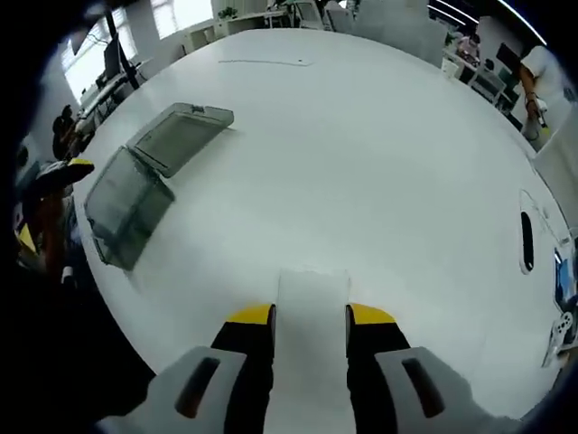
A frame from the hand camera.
The distance from the camera to the point at (201, 304) is fourteen centimetres.
Along the camera's viewing axis, the point at (250, 230) is seventeen centimetres out.
In the comparison between the point at (163, 174) and the point at (257, 164), the closer to the camera is the point at (163, 174).
In the real scene, the point at (201, 304) and the point at (354, 112) are separated by thirty-one centimetres, point to point.
The range from the camera to the point at (354, 112) is twenty-five centimetres.
Looking through the camera, the point at (219, 196) is about nineteen centimetres away.
Between the point at (257, 164) and the point at (250, 230), the distance is eight centimetres.
From where the picture was taken, the point at (260, 79) is about thirty centimetres away.
